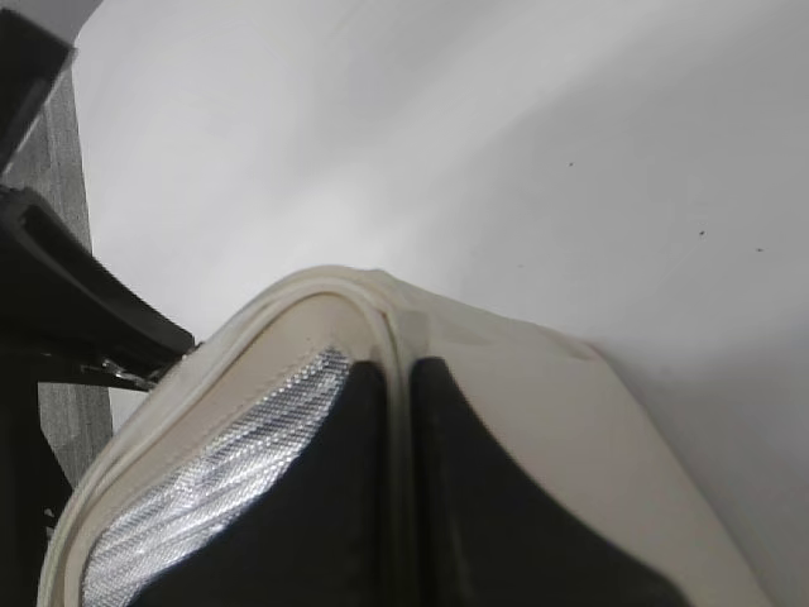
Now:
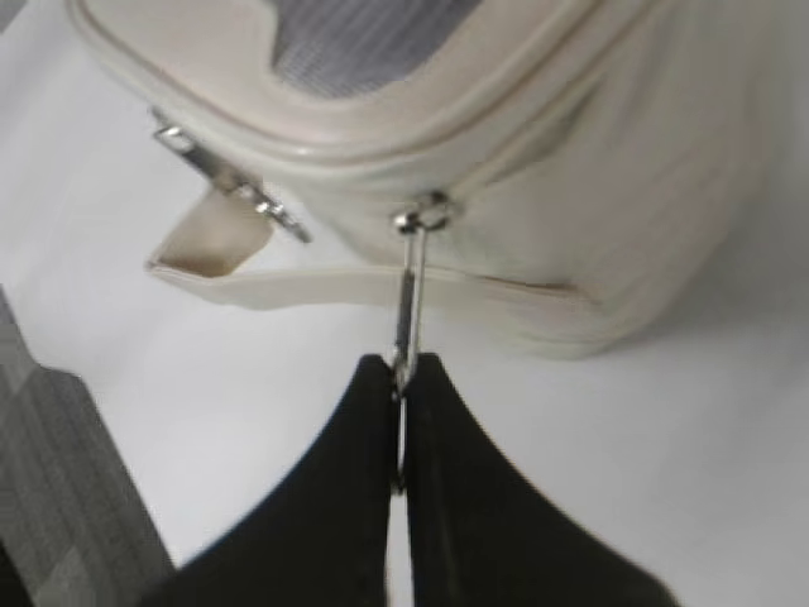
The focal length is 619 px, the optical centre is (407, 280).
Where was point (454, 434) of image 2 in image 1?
on the gripper
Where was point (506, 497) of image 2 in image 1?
on the gripper
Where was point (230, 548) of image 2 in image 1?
on the gripper
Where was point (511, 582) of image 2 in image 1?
on the gripper
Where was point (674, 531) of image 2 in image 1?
out of view
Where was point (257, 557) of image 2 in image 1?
on the gripper
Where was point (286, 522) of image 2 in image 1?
on the gripper
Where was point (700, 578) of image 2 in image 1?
out of view
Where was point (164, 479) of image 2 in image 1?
out of view
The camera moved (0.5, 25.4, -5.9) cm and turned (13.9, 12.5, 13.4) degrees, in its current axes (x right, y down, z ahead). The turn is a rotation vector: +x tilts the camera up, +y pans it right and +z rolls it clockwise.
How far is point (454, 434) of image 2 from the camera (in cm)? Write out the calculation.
In image 1: it moves with the camera, so can't triangulate
Depth by eye ≈ 8.9 cm
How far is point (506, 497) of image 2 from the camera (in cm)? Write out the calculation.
In image 1: it moves with the camera, so can't triangulate
Depth by eye ≈ 7.4 cm
